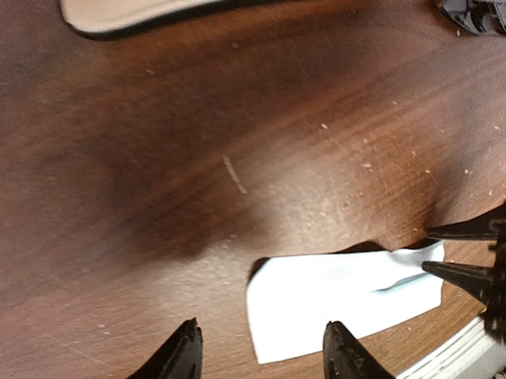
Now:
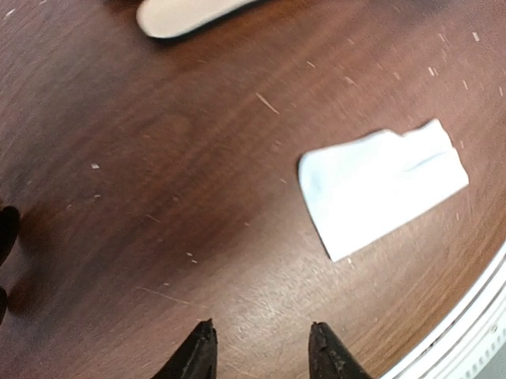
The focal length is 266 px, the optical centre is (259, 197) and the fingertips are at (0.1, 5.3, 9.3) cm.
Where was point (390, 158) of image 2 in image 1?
[369, 275]
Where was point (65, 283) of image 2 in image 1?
out of view
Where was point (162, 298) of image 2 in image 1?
[71, 351]
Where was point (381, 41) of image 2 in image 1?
[433, 113]
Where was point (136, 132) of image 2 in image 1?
[39, 166]
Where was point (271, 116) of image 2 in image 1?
[234, 196]
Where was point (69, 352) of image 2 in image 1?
out of view
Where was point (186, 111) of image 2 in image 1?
[109, 156]
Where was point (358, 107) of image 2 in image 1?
[361, 204]
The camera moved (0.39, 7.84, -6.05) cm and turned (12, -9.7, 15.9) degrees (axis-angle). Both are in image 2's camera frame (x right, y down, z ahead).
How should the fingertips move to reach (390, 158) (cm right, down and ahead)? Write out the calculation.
Same point in image 1: (369, 275)
Lens distortion: large, but it has little effect on this depth
Corrected for the turn = (369, 275) rotated by (-12, 9.7, -15.9) degrees = (468, 304)
Disparity in y = 304 − 158 = 146 px
Pixels from centre = 304 − 197 = 107 px
Depth = (focal length × move down − pixels from centre × move ahead) ÷ disparity = (266 × 7.84 − 107 × (-6.05)) ÷ 146 = (2085.44 − (-647.35)) ÷ 146 = 2732.79 ÷ 146 = 18.7 cm
Right of the camera ≈ 10.1 cm
Down from the camera ≈ -3.0 cm
Offset = (right, down, depth) − fingertips = (10.1, -3.0, 18.7) − (0.1, 5.3, 9.3) = (10.0, -8.3, 9.4) cm
If I closed now, would that point be between the fingertips? no
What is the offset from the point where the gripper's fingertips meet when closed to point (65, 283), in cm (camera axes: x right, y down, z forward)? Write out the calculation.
Same point in image 1: out of view, so can't triangulate
Depth by eye ≈ 16.7 cm
Right of the camera ≈ -15.6 cm
Down from the camera ≈ 6.9 cm
Offset = (right, down, depth) − fingertips = (-15.6, 6.9, 16.7) − (0.1, 5.3, 9.3) = (-15.7, 1.6, 7.4) cm
If I closed now, would that point be between the fingertips? no
